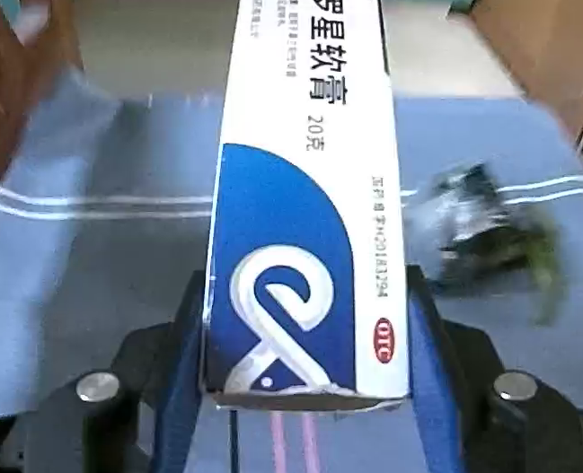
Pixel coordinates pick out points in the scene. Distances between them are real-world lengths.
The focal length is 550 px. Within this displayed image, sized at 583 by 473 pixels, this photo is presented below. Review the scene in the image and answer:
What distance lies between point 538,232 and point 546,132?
0.432ft

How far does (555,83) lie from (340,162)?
131.2cm

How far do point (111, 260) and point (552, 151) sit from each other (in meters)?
0.341

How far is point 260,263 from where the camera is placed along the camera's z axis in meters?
0.119

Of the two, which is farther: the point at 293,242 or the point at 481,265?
the point at 481,265

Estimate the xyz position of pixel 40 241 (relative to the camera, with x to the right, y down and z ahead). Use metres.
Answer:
(-0.158, 0.008, 0.324)

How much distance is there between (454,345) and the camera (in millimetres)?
99

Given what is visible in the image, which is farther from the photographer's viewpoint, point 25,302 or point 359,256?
point 25,302

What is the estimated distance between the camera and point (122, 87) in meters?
1.217

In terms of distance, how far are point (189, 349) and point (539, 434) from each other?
61mm

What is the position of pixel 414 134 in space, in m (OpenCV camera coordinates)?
(0.095, -0.078, 0.413)

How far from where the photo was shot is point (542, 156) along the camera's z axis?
0.402 m

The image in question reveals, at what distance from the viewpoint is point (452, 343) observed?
3.93 inches

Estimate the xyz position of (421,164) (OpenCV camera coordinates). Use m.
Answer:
(0.094, -0.051, 0.391)

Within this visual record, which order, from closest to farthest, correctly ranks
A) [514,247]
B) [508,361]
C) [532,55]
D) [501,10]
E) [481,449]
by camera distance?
[481,449] < [508,361] < [514,247] < [532,55] < [501,10]

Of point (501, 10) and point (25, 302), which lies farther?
point (501, 10)

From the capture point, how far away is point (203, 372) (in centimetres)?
10.6

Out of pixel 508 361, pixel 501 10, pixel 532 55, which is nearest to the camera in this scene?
pixel 508 361

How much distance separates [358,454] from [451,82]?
1296 mm

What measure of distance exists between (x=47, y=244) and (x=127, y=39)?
1.209 meters

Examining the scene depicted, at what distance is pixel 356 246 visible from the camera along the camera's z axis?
0.121 metres

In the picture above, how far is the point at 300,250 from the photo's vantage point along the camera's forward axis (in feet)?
0.394

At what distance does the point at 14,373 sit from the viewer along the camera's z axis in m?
0.261
